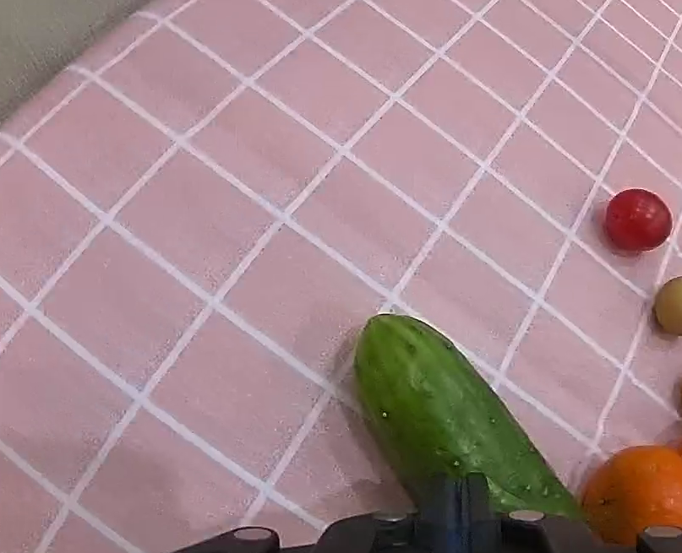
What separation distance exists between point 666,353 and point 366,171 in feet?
0.49

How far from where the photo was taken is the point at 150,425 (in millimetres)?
183

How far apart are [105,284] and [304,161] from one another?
85 millimetres

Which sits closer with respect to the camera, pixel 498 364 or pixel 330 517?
pixel 330 517

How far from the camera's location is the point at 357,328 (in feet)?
0.70

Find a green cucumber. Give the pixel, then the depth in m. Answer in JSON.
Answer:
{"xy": [436, 409], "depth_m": 0.165}

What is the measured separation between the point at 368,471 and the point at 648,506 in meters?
0.09

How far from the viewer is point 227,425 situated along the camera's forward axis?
0.621ft

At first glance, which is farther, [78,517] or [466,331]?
[466,331]

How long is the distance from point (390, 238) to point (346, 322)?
0.04 m

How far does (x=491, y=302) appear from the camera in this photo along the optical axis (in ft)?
0.76

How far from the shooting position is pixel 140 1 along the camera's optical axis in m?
0.25

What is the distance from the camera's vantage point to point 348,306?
21.5 centimetres

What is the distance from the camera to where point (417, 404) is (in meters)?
0.17

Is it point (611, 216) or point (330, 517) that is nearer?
point (330, 517)

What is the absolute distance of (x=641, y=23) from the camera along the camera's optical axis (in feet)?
1.12

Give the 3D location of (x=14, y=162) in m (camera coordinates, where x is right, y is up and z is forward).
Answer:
(-0.117, 0.042, 0.201)

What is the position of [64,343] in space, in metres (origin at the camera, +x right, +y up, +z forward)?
(-0.088, -0.019, 0.185)
